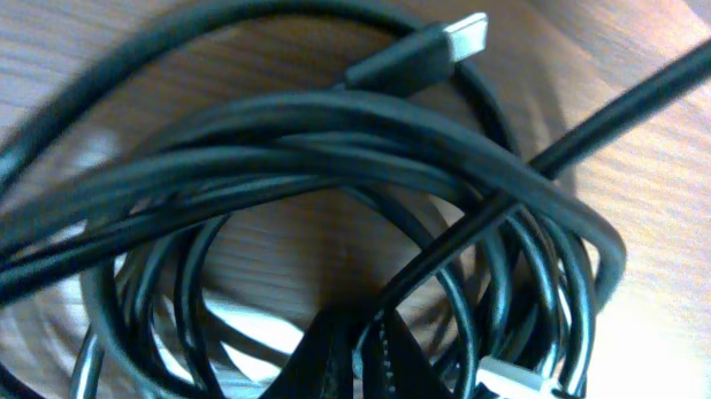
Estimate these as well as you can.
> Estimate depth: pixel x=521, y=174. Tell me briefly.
72 mm from the camera.
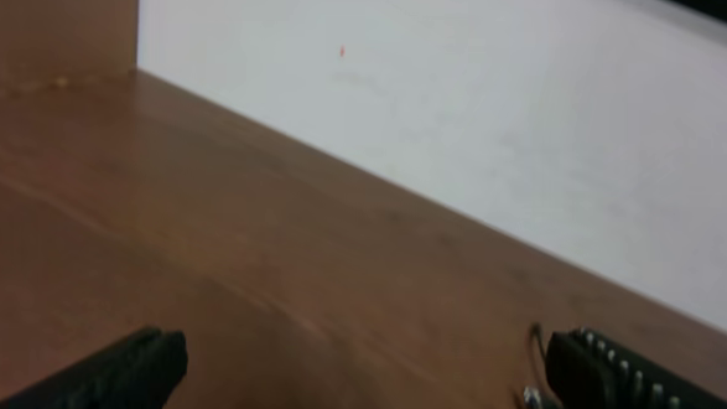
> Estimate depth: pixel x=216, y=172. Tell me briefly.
542 mm from the camera.
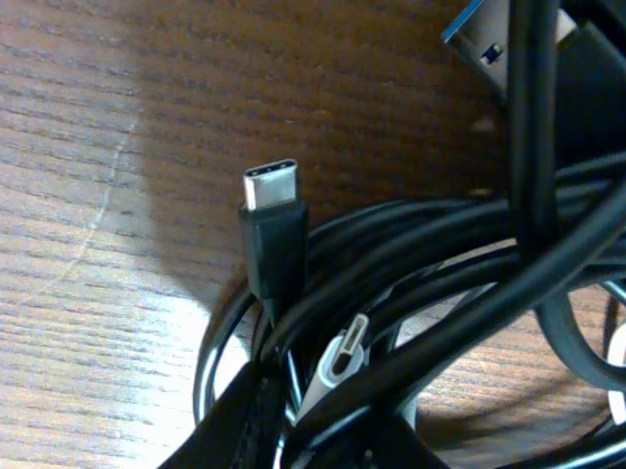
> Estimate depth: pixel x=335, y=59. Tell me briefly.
71 mm from the camera.
